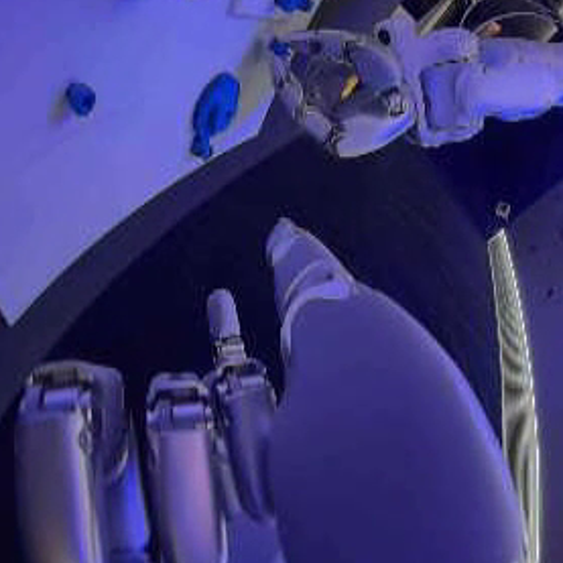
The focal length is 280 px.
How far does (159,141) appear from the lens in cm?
24.2

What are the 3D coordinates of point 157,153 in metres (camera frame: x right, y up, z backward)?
(-0.121, 0.104, -0.250)

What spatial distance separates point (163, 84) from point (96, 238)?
127 millimetres

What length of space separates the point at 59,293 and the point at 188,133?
18.5 centimetres

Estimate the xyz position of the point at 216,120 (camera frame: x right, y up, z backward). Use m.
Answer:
(-0.070, 0.140, -0.279)

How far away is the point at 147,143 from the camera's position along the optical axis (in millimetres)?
228

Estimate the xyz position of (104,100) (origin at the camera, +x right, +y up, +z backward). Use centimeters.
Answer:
(-12.0, 10.4, -15.7)

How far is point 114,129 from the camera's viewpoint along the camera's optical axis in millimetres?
182

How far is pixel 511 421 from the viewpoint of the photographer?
1.54 m

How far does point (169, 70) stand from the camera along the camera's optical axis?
0.19 meters

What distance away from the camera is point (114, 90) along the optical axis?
0.16m

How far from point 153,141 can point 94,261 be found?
125mm

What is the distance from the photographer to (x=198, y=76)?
0.754ft

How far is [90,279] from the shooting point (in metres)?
0.27

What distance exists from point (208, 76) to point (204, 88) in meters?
0.01

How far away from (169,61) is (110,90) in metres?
0.05

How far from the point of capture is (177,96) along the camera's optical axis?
0.23 meters

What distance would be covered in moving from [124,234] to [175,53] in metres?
0.18
